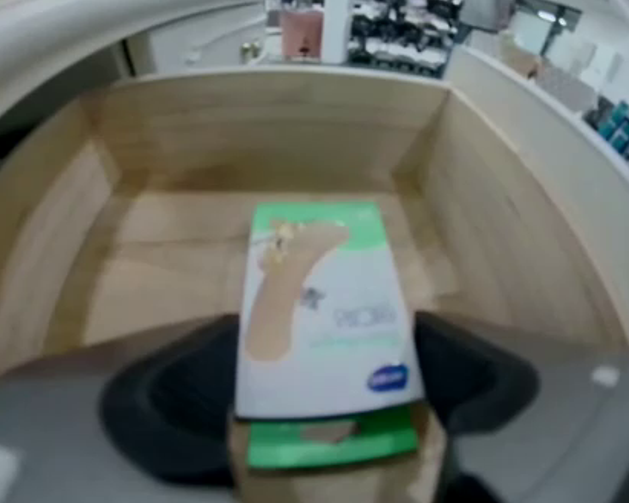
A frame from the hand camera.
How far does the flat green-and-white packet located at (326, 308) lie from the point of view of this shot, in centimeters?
9.3 centimeters
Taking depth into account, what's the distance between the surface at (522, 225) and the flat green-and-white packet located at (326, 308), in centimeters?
9.2 centimeters
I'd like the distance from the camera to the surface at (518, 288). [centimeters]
8.5 centimeters
